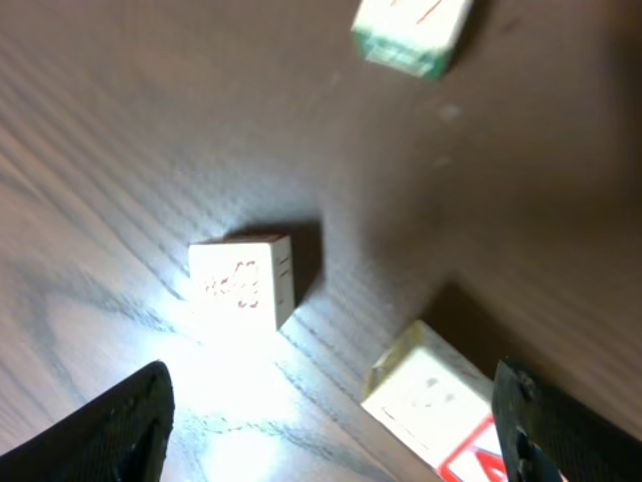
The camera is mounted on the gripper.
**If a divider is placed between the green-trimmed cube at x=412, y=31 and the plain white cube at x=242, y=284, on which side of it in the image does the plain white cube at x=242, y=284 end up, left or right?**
left

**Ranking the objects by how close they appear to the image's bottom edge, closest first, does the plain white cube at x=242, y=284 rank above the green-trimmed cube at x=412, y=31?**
yes

